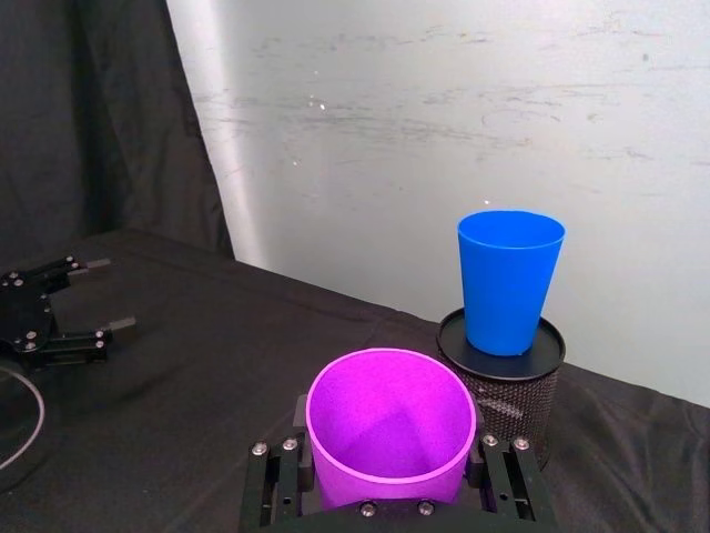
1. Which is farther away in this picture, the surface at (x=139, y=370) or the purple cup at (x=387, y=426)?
the surface at (x=139, y=370)
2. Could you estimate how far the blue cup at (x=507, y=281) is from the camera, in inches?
About 9.9 inches from the camera.
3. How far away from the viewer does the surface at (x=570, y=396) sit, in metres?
0.371 metres from the camera.
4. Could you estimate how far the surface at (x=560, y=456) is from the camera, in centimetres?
Looks like 32.3 centimetres.
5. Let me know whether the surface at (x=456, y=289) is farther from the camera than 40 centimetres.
Yep.
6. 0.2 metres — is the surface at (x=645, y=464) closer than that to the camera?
Nope.
